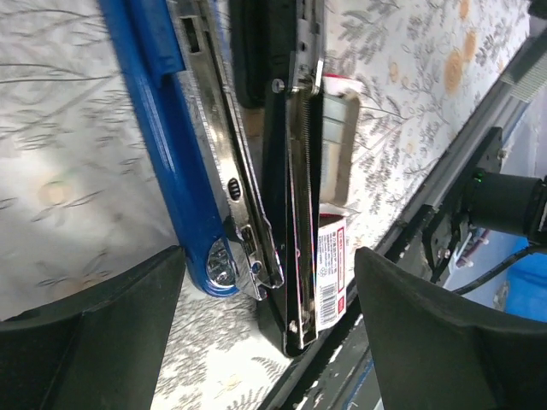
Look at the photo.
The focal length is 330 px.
Query: In the photo, does the red label at (340,241) appear to the left of the hand?
Result: No.
Query: How far must I push the gripper forward so the fingertips line up with the red label at (340,241)?
Result: 3.5 cm.
